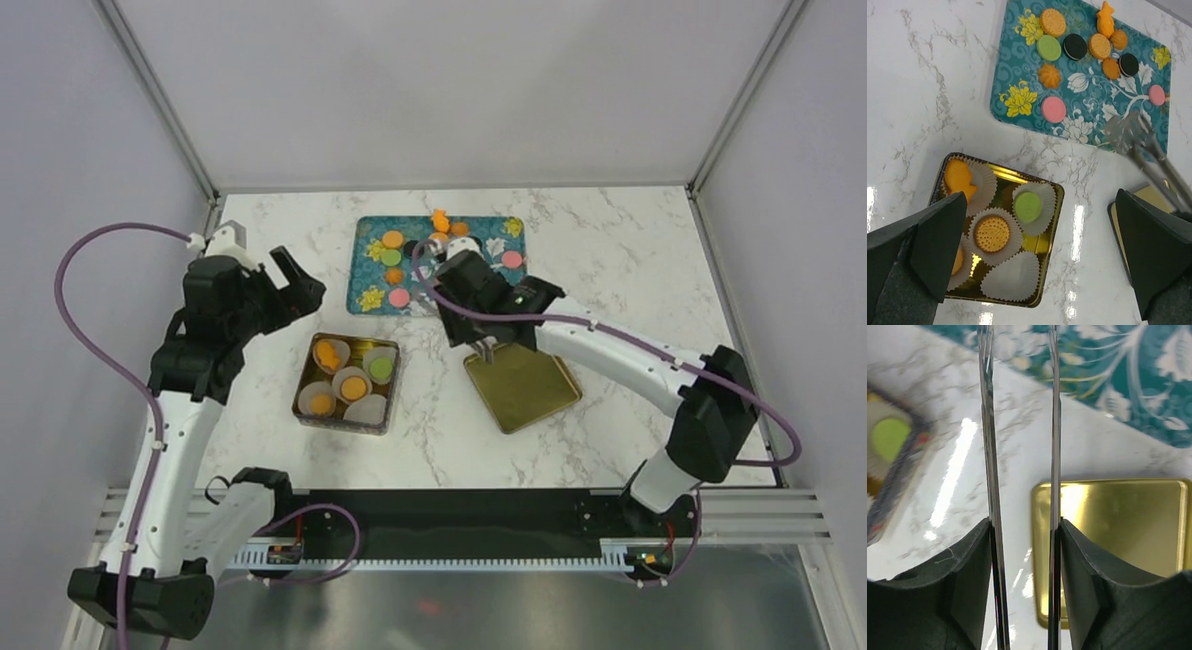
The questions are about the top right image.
The axial distance from the jaws to the teal floral tray at (1093, 102) is 31.4 centimeters.
The axial distance from the jaws to the tan biscuit at (991, 233) is 7.8 centimeters.
The axial distance from the jaws to the green cookie at (1028, 205) is 12.5 centimeters.
The axial distance from the jaws to the gold tin at (1046, 251) is 6.3 centimeters.
